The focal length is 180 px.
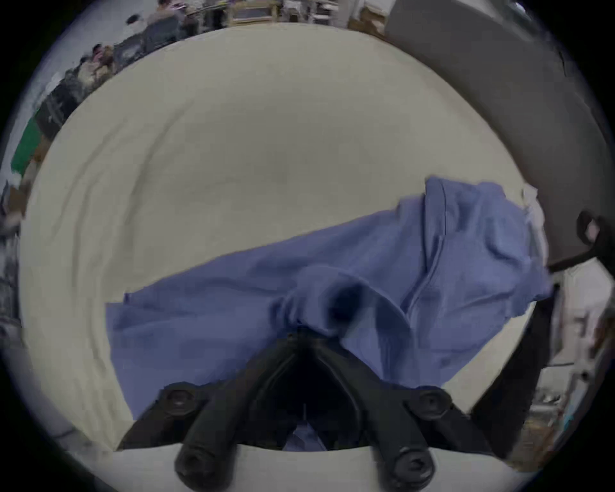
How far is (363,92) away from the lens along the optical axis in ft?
0.599
